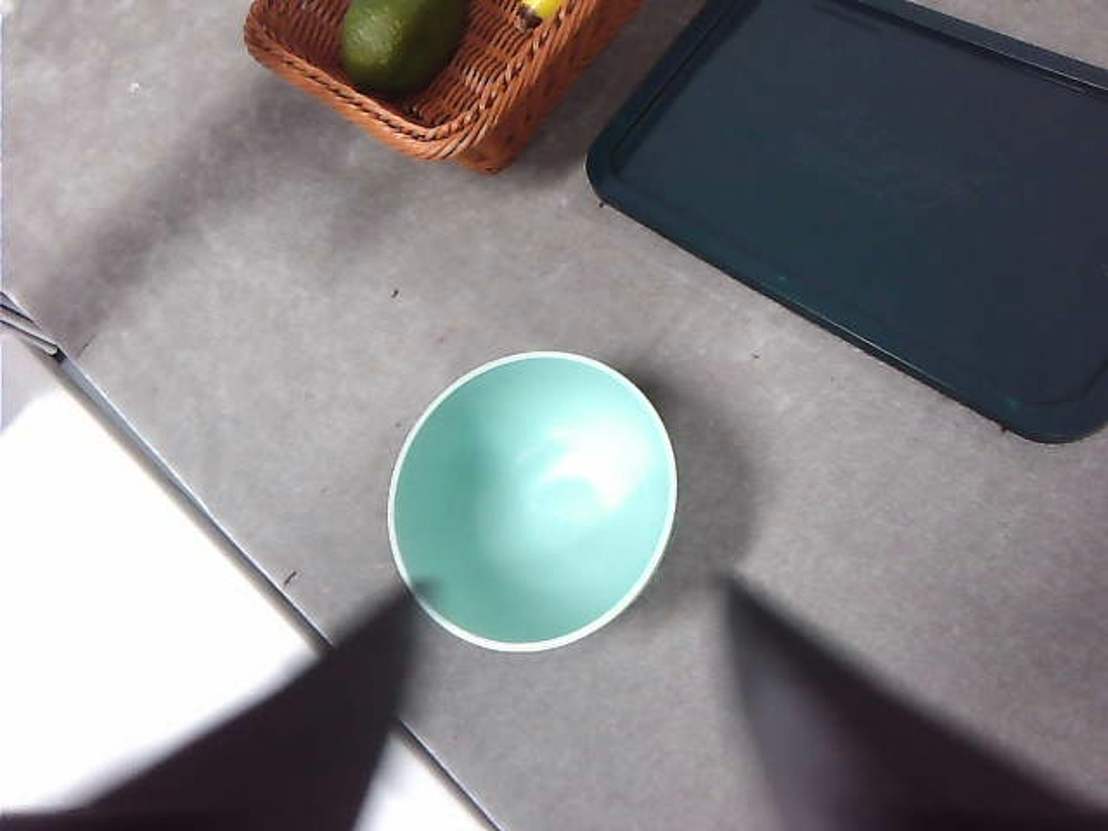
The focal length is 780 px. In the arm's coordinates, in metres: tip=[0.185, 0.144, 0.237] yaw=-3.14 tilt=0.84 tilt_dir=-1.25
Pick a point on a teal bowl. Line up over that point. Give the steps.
Teal bowl: at (532, 501)
Where the gripper would land: (742, 697)
Offset right in the picture ≈ -0.087 m
Offset up in the picture ≈ 0.086 m
Picture right, in the arm's axes = (cos(yaw), sin(yaw)) = (cos(-3.14), sin(-3.14)) = (-1.000, -0.002)
Picture up, in the arm's axes = (-sin(yaw), cos(yaw)) = (0.002, -1.000)
Move = offset right × picture right + offset up × picture up = -0.087 × (-1.000, -0.002) + 0.086 × (0.002, -1.000) = (0.087, -0.086) m
New position = tip + move = (0.185, 0.144) + (0.087, -0.086) = (0.272, 0.058) m
Distance to move = √(0.087² + (-0.086)²) = 0.122 m
Lined up already (within 0.02 m)? 0.122 ≥ 0.02, so no
